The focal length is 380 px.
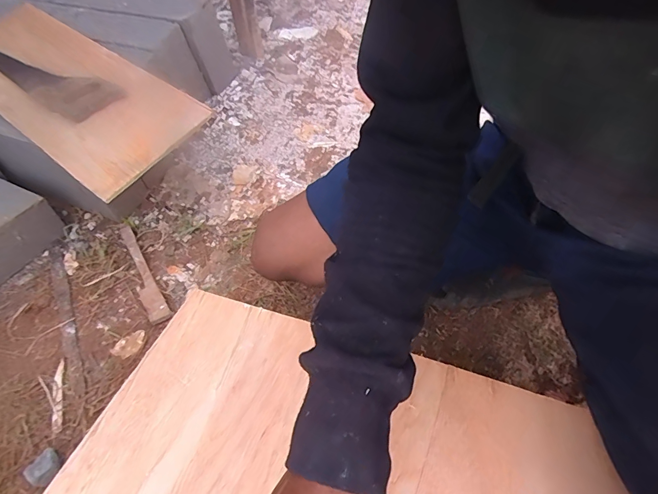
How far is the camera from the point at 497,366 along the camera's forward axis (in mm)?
579

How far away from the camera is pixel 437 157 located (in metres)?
0.257

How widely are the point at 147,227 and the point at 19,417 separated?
39.4 centimetres

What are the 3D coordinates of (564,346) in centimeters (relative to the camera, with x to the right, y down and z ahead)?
(36.6, 15.4, 59.1)

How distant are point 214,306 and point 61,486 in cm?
20.2

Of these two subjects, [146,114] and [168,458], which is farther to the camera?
[146,114]

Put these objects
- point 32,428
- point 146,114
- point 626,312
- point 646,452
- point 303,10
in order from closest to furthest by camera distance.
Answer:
point 646,452 → point 626,312 → point 32,428 → point 146,114 → point 303,10

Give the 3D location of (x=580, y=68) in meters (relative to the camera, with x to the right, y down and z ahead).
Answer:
(0.132, -0.094, 0.201)

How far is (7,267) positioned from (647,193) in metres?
0.950

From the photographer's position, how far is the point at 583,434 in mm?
358

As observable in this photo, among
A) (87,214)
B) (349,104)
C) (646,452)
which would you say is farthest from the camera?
(349,104)

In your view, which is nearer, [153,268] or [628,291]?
[628,291]

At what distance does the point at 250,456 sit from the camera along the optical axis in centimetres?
33.6

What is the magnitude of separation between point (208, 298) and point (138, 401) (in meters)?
0.127

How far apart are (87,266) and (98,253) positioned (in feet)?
0.108

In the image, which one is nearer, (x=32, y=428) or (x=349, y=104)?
(x=32, y=428)

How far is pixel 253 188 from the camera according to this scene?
2.805ft

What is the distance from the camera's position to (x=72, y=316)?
67.4 cm

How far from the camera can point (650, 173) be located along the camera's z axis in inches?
7.81

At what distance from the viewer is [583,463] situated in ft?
1.123

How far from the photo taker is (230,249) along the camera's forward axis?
759 millimetres

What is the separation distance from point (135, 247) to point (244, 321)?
0.450 m

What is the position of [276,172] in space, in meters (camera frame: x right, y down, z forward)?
(-0.120, -0.169, 0.871)
